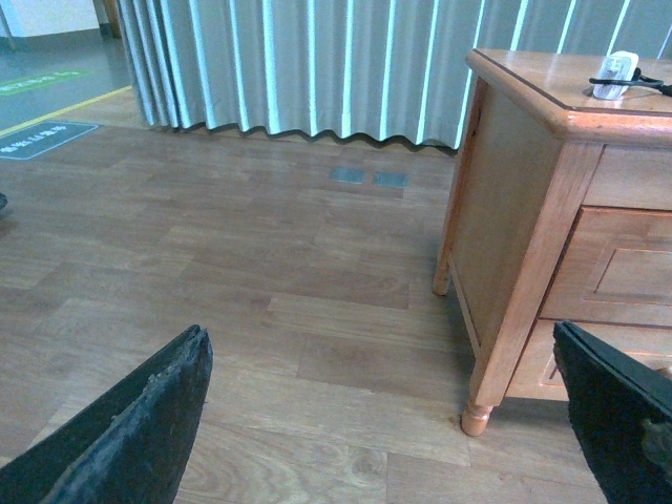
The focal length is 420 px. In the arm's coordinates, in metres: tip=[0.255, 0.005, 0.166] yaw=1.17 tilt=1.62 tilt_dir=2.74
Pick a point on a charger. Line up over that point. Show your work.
Charger: at (620, 75)
Where the gripper would land: below the picture
Offset right in the picture: about 0.257 m
Offset up in the picture: about 0.339 m
Picture right, in the arm's axes = (cos(yaw), sin(yaw)) = (cos(1.17), sin(1.17)) = (0.390, 0.921)
Picture up, in the arm's axes = (-sin(yaw), cos(yaw)) = (-0.921, 0.390)
Move = offset right * picture right + offset up * picture up = 0.257 * (0.390, 0.921) + 0.339 * (-0.921, 0.390) = (-0.212, 0.369) m
New position = tip + move = (0.255, 0.005) + (-0.212, 0.369) = (0.043, 0.374) m
Distance to move = sqrt((-0.212)^2 + 0.369^2) = 0.426 m
Already lined up (within 0.02 m)? 0.426 >= 0.02, so no
